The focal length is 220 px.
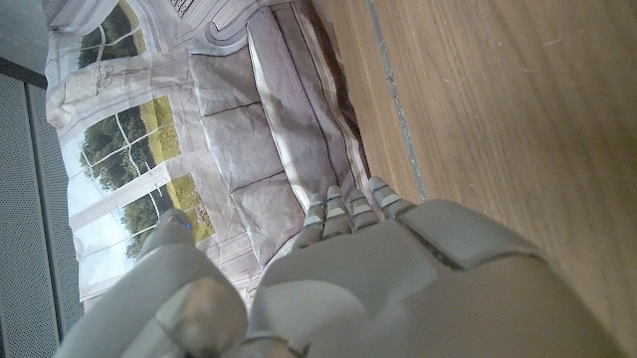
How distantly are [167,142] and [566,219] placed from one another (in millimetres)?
619

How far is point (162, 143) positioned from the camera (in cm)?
50.9

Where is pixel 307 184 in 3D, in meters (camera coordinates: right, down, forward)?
(-0.016, 0.001, 0.558)

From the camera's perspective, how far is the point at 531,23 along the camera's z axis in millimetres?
112

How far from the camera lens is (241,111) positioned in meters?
0.540

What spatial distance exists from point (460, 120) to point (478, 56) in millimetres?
46

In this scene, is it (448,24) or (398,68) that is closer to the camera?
(448,24)

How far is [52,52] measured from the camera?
630 mm

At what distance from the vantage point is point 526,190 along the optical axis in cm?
13.6

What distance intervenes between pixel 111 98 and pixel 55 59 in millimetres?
283

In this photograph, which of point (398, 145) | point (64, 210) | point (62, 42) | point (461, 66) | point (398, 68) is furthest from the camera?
point (64, 210)

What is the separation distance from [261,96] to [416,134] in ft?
1.395

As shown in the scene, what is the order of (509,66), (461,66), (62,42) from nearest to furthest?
(509,66) → (461,66) → (62,42)

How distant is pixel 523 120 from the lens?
128mm

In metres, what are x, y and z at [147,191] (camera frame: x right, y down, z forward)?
(-0.397, 0.016, 0.534)

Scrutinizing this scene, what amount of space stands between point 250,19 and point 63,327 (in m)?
1.563

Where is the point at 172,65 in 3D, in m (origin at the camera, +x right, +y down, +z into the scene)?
(-0.367, -0.285, 0.581)

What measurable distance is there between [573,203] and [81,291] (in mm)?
925

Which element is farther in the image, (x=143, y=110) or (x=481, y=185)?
(x=143, y=110)

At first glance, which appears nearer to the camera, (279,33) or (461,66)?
(461,66)

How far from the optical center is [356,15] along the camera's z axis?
37.4 cm

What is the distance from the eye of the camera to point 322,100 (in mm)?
550

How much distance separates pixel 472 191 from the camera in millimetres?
185
